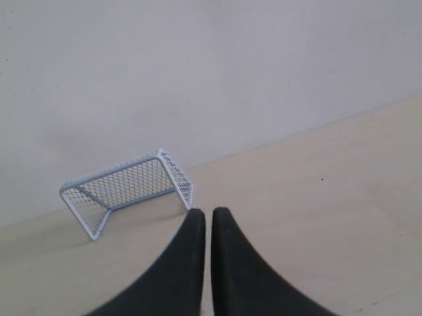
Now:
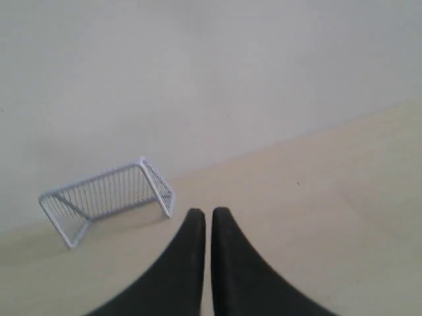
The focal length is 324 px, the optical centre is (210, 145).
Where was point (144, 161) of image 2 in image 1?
[162, 153]
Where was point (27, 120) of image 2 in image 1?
[44, 111]
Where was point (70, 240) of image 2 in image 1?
[92, 232]
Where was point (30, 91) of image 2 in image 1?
[46, 83]
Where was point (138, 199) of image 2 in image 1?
[156, 190]
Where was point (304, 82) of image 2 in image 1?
[327, 68]
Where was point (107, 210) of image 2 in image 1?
[126, 200]
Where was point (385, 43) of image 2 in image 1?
[415, 25]
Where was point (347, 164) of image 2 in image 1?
[374, 157]
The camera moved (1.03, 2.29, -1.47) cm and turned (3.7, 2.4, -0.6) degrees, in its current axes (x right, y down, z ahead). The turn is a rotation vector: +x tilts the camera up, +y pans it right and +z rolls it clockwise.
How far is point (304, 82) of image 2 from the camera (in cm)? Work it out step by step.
Same point in image 1: (327, 68)
Lens distortion: small
Without the rotation = (327, 68) rotated by (-3.7, -2.4, 0.6) degrees = (311, 92)
Parallax in y = 92 - 82 = 10 px
Pixels from centre = 92 - 145 = -53 px
Depth = (focal length × move down - pixels from centre × move ahead) / parallax = (324 × 2.29 - (-53) × (-1.47)) / 10 = (741.96 - 77.91) / 10 = 664.05 / 10 = 66.4 cm
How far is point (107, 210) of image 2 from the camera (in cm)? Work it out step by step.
Same point in image 1: (126, 200)
Lens distortion: small
Without the rotation = (126, 200) rotated by (-3.7, -2.4, 0.6) degrees = (109, 222)
Parallax in y = 222 - 210 = 12 px
Pixels from centre = 222 - 145 = 77 px
Depth = (focal length × move down - pixels from centre × move ahead) / parallax = (324 × 2.29 - 77 × (-1.47)) / 12 = (741.96 - (-113.19)) / 12 = 855.15 / 12 = 71.3 cm
